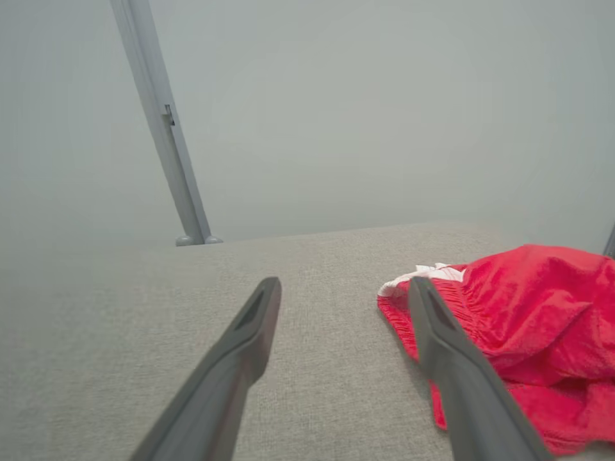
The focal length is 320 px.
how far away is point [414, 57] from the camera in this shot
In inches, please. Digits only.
21.9

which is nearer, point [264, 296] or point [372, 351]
point [264, 296]

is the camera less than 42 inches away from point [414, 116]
yes

